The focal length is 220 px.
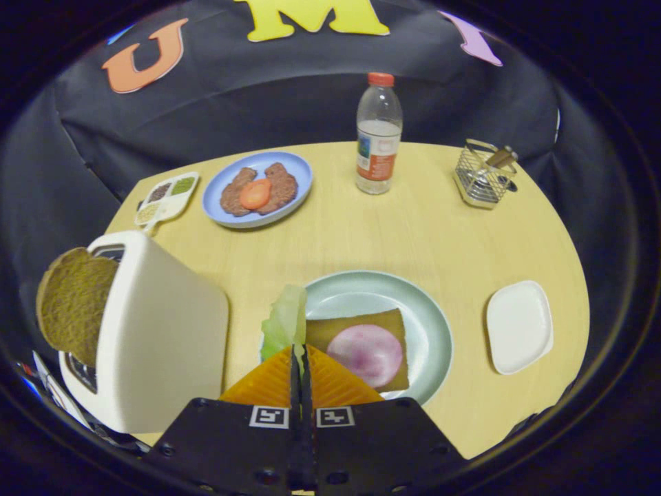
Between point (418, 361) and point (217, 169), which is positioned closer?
point (418, 361)

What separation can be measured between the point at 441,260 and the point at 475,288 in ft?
0.226

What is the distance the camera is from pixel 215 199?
1.186ft

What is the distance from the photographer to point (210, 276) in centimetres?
28.5

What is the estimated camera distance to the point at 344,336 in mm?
209

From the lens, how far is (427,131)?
52.8 centimetres

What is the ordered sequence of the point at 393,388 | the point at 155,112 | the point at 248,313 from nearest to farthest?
the point at 393,388
the point at 248,313
the point at 155,112

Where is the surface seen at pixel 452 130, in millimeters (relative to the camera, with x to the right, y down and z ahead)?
(390, -411, 508)

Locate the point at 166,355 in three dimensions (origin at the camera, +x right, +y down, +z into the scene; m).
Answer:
(-0.128, 0.099, 0.119)

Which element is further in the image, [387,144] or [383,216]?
[383,216]

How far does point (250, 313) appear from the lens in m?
0.253

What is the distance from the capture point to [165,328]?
0.422ft

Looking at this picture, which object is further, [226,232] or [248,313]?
[226,232]

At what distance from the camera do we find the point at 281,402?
0.070 meters

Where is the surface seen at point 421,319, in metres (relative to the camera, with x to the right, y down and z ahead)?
(0.105, 0.092, 0.224)

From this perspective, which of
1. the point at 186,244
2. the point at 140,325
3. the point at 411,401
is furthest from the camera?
the point at 186,244

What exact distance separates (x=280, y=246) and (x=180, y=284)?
166 millimetres

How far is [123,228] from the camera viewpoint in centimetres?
35.8

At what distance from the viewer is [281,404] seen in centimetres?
6.9

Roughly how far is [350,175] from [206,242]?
0.293 meters

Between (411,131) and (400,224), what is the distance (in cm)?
43.1

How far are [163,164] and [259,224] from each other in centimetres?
57.1

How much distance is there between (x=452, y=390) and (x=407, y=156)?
1.613ft
